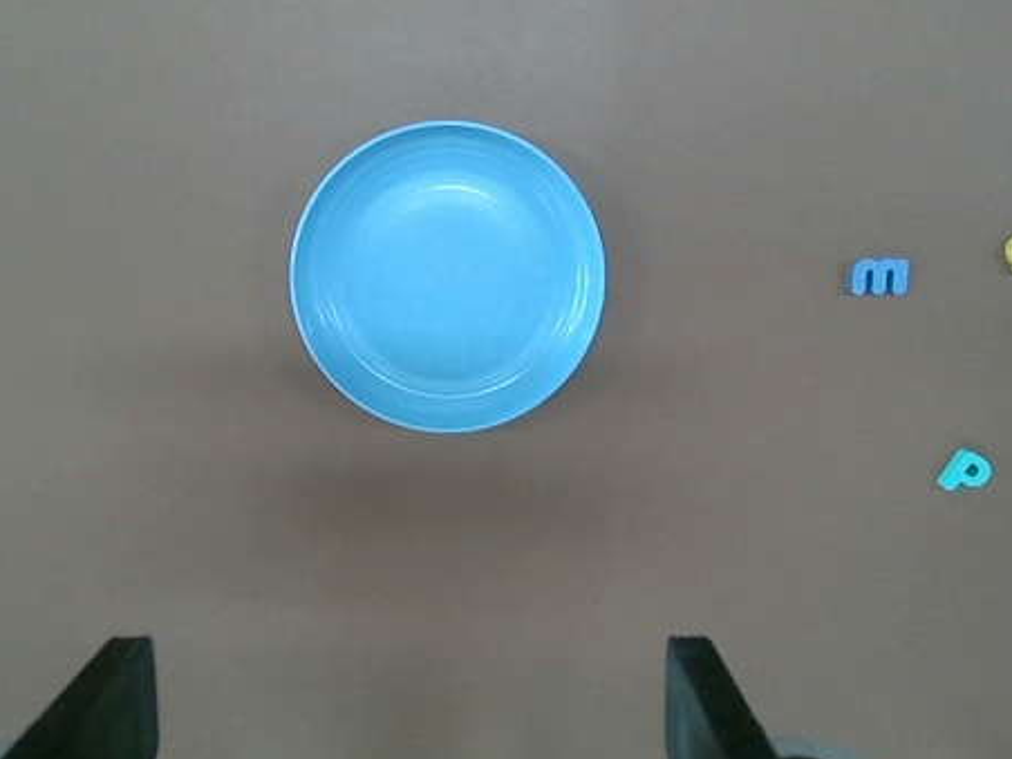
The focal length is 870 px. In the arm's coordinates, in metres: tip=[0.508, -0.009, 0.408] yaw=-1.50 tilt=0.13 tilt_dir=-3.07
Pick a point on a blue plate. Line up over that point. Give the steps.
Blue plate: at (448, 276)
Spot straight below the gripper: (451, 286)
Error right in the image: about -0.002 m
Error up in the image: about 0.006 m
Image right, in the arm's axes = (cos(yaw), sin(yaw)) = (cos(-1.50), sin(-1.50)) = (0.071, -0.997)
Image up, in the arm's axes = (-sin(yaw), cos(yaw)) = (0.997, 0.071)
Move = error right * image right + error up * image up = -0.002 * (0.071, -0.997) + 0.006 * (0.997, 0.071) = (0.006, 0.002) m
Target = tip + move = (0.508, -0.009) + (0.006, 0.002) = (0.514, -0.007) m
Distance to move = sqrt(0.006^2 + 0.002^2) = 0.006 m
Lined up already (within 0.02 m)? 0.006 < 0.02, so yes
